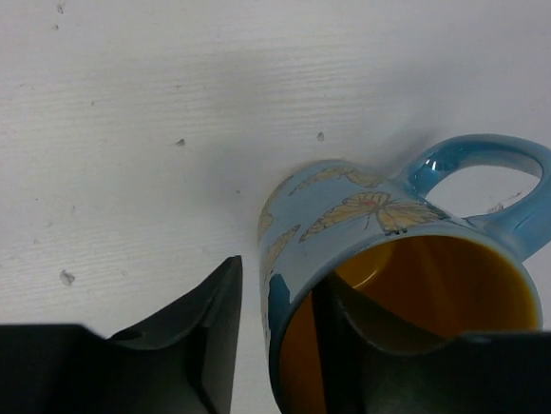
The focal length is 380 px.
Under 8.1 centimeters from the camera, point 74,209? no
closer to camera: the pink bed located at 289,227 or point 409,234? not visible
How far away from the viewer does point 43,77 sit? 18.3 centimeters
